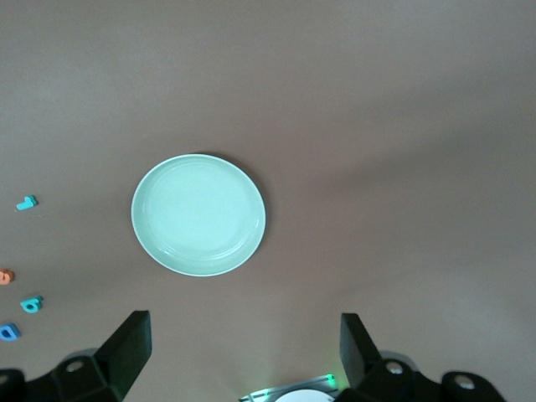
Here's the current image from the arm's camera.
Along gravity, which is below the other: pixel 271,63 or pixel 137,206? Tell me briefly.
The one that's lower is pixel 271,63.
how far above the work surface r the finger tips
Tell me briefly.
The tool tip's height over the work surface is 13.3 inches.
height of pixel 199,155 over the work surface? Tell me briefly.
Measured up from the work surface, pixel 199,155 is at 0.9 inches.
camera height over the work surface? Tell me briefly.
The camera is 18.5 inches above the work surface.
